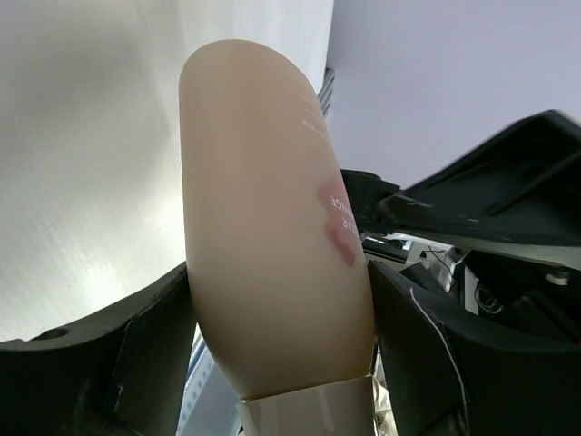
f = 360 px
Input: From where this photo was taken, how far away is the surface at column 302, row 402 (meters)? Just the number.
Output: 0.094
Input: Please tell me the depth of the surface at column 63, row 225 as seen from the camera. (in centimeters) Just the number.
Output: 14.1
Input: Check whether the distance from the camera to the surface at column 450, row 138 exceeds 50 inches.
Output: no
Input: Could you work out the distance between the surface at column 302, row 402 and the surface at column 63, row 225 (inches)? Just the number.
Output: 4.6
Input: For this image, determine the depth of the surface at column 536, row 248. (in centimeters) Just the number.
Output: 12.2
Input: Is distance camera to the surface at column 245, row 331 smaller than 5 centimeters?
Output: no
